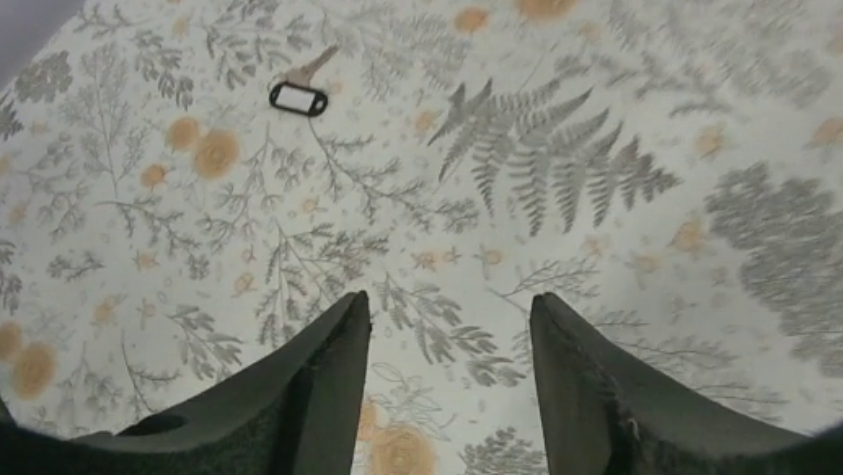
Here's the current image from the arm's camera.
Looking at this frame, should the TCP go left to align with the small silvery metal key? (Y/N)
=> Y.
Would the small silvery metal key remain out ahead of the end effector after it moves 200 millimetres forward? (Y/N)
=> Y.
